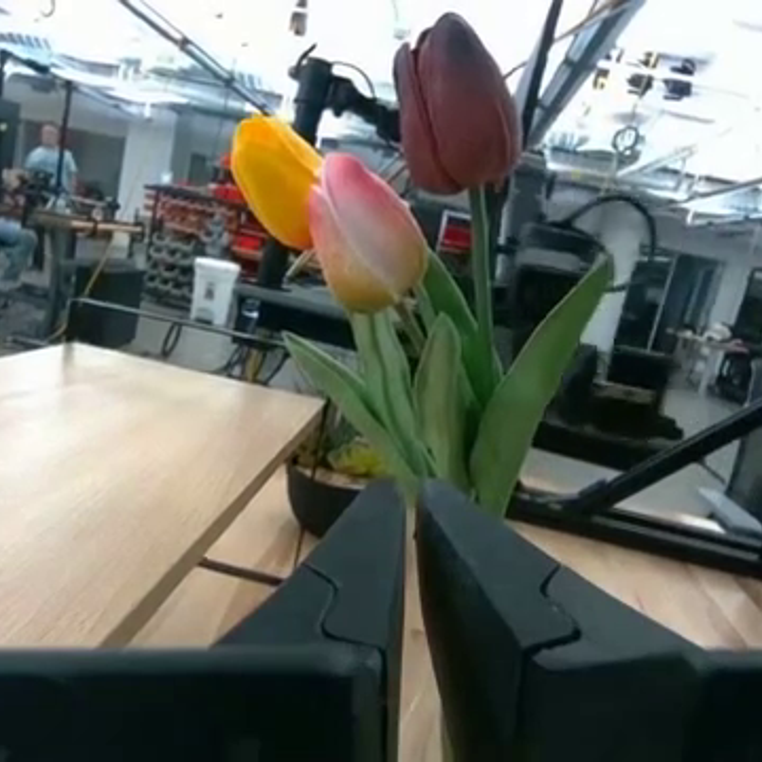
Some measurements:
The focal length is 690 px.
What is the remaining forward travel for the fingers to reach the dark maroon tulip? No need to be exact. Looks like 10 cm.
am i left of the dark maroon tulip yes
